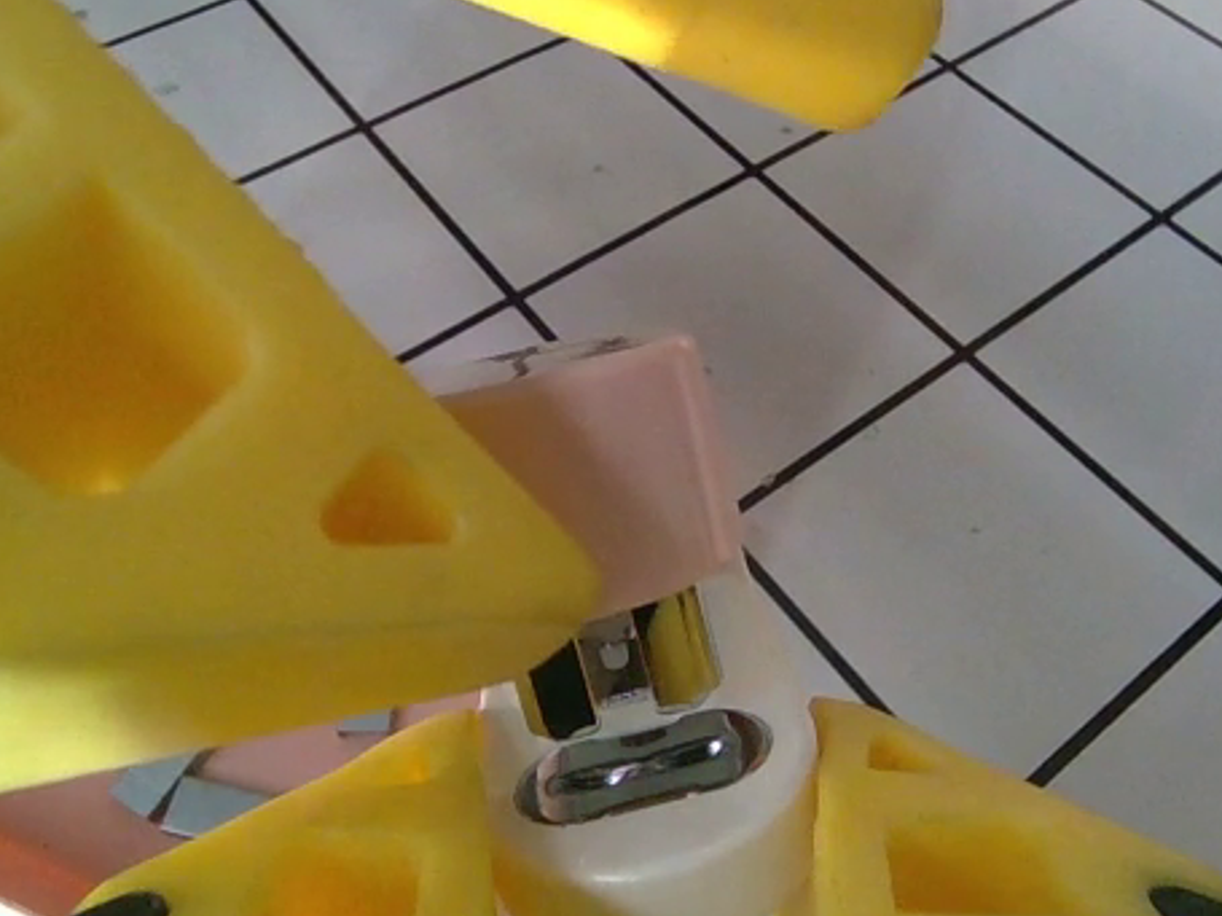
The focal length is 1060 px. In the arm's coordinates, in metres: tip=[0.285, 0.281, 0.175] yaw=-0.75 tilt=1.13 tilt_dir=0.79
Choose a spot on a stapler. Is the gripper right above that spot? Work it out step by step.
Stapler: at (651, 890)
Going straight down, the gripper lands at: (645, 784)
Offset right in the image ≈ -0.001 m
Offset up in the image ≈ -0.015 m
Image right, in the arm's axes = (cos(yaw), sin(yaw)) = (cos(-0.75), sin(-0.75)) = (0.732, -0.682)
Image up, in the arm's axes = (-sin(yaw), cos(yaw)) = (0.682, 0.732)
Move = offset right * image right + offset up * image up = -0.001 * (0.732, -0.682) + (-0.015) * (0.682, 0.732) = (-0.011, -0.010) m
Goal = tip + move = (0.285, 0.281) + (-0.011, -0.010) = (0.274, 0.271) m
Length of the move = sqrt((-0.011)^2 + (-0.010)^2) = 0.015 m
Lined up (within 0.02 m)? 0.015 < 0.02, so yes
